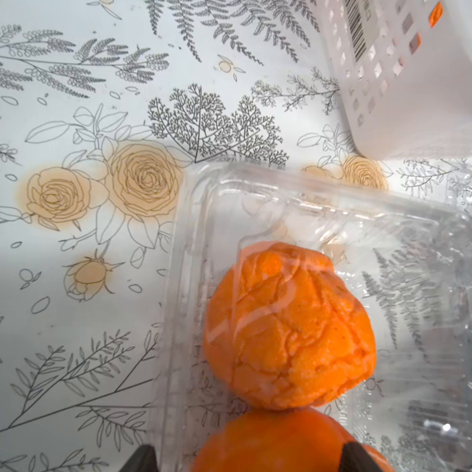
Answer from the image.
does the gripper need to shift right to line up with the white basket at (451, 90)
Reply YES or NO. YES
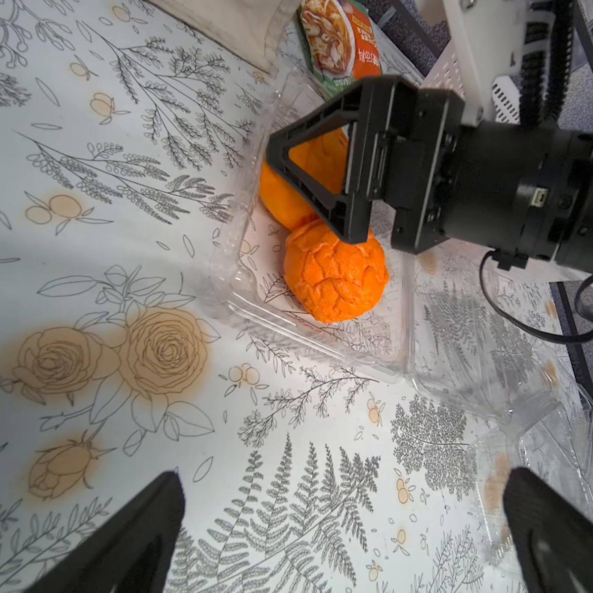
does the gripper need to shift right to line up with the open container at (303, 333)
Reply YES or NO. NO
